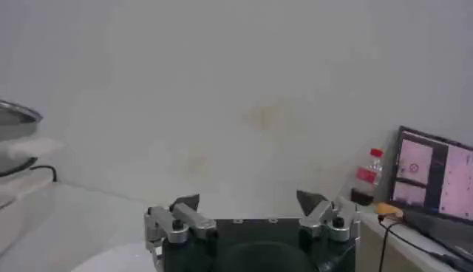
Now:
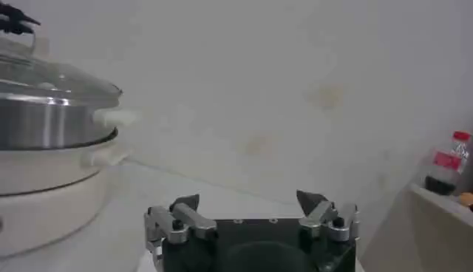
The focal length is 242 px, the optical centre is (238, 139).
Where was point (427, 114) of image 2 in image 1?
[351, 133]
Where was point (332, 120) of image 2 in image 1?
[268, 139]
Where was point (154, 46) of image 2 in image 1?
[92, 67]
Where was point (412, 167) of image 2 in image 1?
[340, 181]
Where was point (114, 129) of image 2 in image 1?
[32, 158]
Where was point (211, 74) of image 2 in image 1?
[150, 95]
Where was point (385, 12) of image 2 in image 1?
[310, 43]
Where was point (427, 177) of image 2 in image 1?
[351, 190]
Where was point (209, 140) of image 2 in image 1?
[150, 159]
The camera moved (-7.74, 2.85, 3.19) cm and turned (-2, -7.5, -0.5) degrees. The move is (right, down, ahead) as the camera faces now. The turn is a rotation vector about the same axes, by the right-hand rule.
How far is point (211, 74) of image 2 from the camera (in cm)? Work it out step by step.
In image 1: (150, 95)
Lens distortion: small
Corrected for the turn = (150, 95) rotated by (2, 7.5, 0.5) degrees = (184, 87)
Shift in x = 184 - 211 = -27 px
Pixels from centre = 184 - 238 = -54 px
Depth = (focal length * move right - pixels from centre * move ahead) / shift = (242 * (-7.74) - (-54) * 3.19) / (-27) = (-1873.08 - (-172.26)) / (-27) = -1700.82 / (-27) = 63.0 cm
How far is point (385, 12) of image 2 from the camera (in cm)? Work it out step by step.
In image 1: (310, 43)
Lens distortion: small
Corrected for the turn = (310, 43) rotated by (2, 7.5, 0.5) degrees = (348, 29)
Shift in x = 348 - 385 = -37 px
Pixels from centre = 348 - 238 = 110 px
Depth = (focal length * move right - pixels from centre * move ahead) / shift = (242 * (-7.74) - 110 * 3.19) / (-37) = (-1873.08 - 350.9) / (-37) = -2223.98 / (-37) = 60.1 cm
